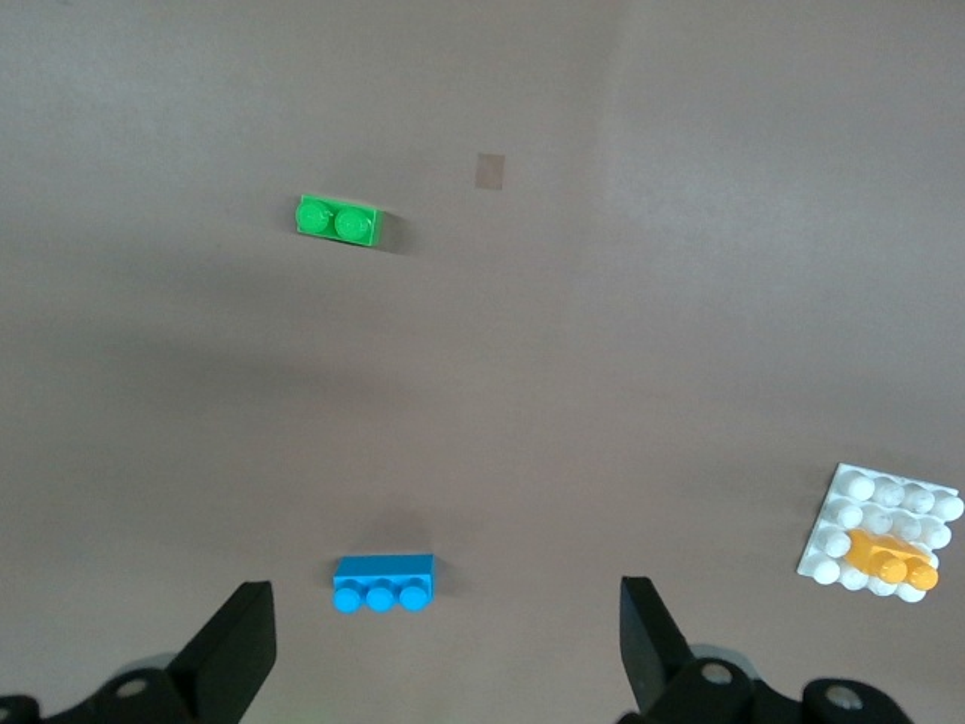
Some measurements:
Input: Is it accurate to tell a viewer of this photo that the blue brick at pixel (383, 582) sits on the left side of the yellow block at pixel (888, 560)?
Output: yes
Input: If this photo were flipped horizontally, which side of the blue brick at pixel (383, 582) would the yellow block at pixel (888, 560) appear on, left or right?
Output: left
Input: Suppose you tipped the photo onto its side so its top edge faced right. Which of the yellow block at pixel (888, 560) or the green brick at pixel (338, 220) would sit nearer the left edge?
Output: the yellow block
